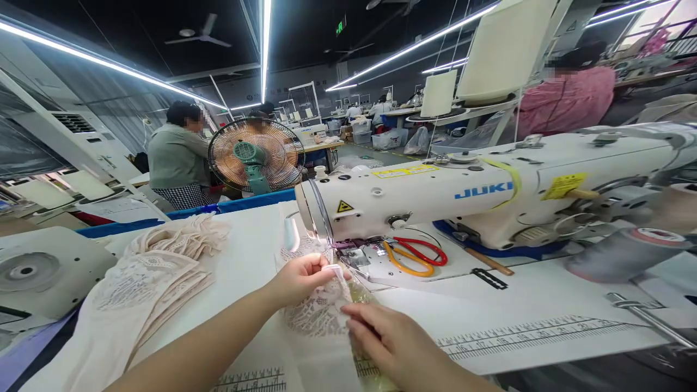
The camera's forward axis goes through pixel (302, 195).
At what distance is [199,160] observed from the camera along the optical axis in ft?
4.26

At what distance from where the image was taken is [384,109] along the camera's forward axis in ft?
12.81

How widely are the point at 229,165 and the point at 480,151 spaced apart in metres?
0.93

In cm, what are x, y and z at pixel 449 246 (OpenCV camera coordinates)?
(29.6, 13.6, 34.6)

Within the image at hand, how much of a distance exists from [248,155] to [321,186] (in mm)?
588

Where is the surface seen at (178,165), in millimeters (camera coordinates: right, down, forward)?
(-864, -280, 1196)

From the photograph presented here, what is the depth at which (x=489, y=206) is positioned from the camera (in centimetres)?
22.7

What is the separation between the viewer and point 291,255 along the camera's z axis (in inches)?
15.02

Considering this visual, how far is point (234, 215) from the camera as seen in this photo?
0.64 m

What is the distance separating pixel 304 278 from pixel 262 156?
85.9 cm

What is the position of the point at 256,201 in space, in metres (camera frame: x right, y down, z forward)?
(-0.204, 0.036, 0.751)

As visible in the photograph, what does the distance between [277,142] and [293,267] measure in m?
0.85

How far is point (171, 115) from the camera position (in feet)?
3.71

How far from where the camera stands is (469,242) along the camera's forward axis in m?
0.33

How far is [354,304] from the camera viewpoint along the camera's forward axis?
0.22 metres

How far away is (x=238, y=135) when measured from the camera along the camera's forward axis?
3.238ft

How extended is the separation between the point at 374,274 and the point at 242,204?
0.60m
